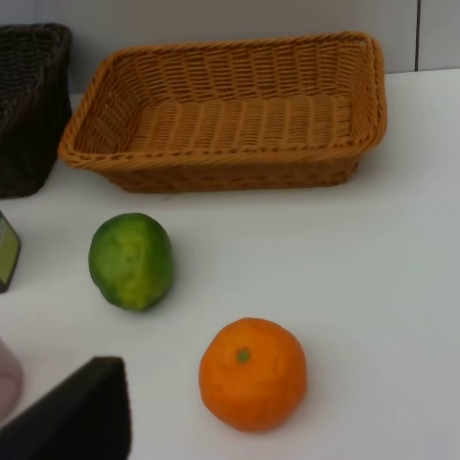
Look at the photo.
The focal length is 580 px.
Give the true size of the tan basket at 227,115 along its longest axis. 29.7 cm, roughly.
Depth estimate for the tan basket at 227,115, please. About 65.4 cm.
